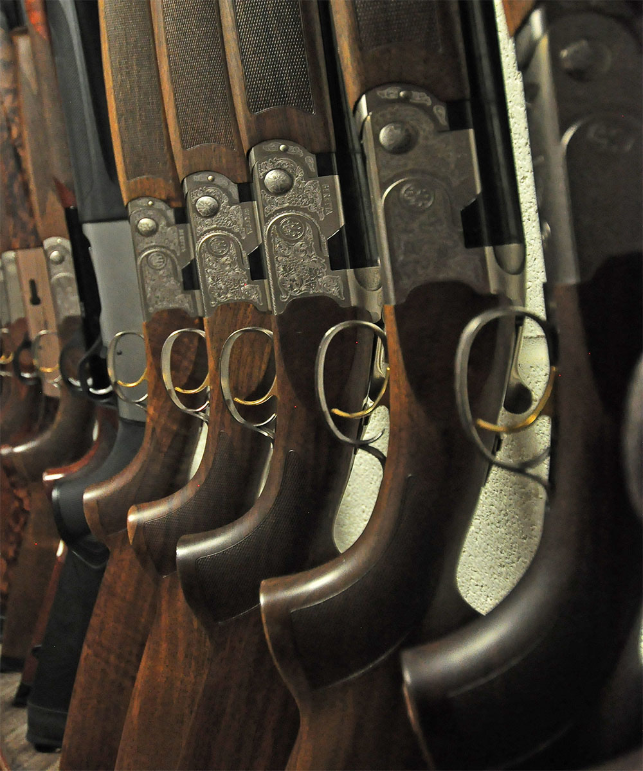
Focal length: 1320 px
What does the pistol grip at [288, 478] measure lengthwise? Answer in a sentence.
In real life, the pistol grip at [288, 478] is about 17.2 centimeters long.
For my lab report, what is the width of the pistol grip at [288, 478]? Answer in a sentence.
The true width of the pistol grip at [288, 478] is 3.9 centimeters.
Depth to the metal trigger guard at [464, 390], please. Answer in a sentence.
Seen from the camera, the metal trigger guard at [464, 390] lies at a depth of 53.1 centimeters.
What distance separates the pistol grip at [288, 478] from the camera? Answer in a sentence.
In this image, the depth of the pistol grip at [288, 478] is roughly 68.6 centimeters.
